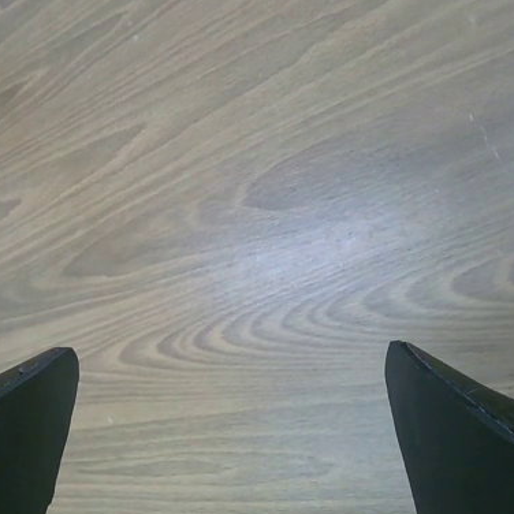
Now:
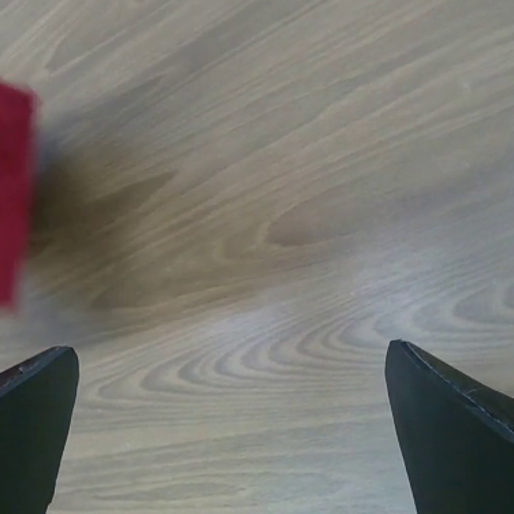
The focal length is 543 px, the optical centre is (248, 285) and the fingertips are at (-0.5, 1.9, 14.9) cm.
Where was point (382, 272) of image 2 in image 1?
[373, 241]
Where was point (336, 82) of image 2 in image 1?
[321, 17]
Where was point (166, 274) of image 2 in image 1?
[138, 240]
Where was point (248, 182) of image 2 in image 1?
[223, 137]
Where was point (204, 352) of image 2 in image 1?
[183, 325]
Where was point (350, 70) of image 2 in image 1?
[336, 2]
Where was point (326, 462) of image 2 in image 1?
[314, 444]
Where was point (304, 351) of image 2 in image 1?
[289, 327]
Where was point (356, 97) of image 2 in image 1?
[343, 35]
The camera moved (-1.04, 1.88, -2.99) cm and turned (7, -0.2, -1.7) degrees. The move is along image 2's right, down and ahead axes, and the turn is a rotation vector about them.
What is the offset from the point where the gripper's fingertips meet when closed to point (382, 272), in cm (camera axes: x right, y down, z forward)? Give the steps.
Match in image 1: (373, 241)
Lens distortion: small
Without the rotation = (373, 241) rotated by (-7, 0.2, 1.7) degrees = (375, 311)
Disparity in y = 311 - 272 = 39 px
Pixels from centre = 311 - 285 = 26 px
Depth = (focal length * move down - pixels from centre * move ahead) / disparity = (543 * 1.88 - 26 * (-2.99)) / 39 = (1020.84 - (-77.74)) / 39 = 1098.58 / 39 = 28.2 cm
Right of the camera = (x - centre x) * depth / focal length = (382 - 248) * 28.2 / 543 = 7.0 cm
Down from the camera = (y - centre y) * depth / focal length = (272 - 285) * 28.2 / 543 = -0.7 cm
Offset = (right, down, depth) - fingertips = (7.0, -0.7, 28.2) - (-0.5, 1.9, 14.9) = (7.5, -2.6, 13.3) cm
Between the fingers? no
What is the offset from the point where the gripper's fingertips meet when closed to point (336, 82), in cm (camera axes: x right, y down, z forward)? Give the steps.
Match in image 1: (321, 17)
Lens distortion: small
Without the rotation = (321, 17) rotated by (-7, 0.2, 1.7) degrees = (326, 97)
Disparity in y = 97 - 82 = 15 px
Pixels from centre = 97 - 285 = -188 px
Depth = (focal length * move down - pixels from centre * move ahead) / disparity = (543 * 1.88 - (-188) * (-2.99)) / 15 = (1020.84 - 562.12) / 15 = 458.72 / 15 = 30.6 cm
Right of the camera = (x - centre x) * depth / focal length = (336 - 248) * 30.6 / 543 = 5.0 cm
Down from the camera = (y - centre y) * depth / focal length = (82 - 285) * 30.6 / 543 = -11.4 cm
Offset = (right, down, depth) - fingertips = (5.0, -11.4, 30.6) - (-0.5, 1.9, 14.9) = (5.5, -13.3, 15.7) cm
Between the fingers? no
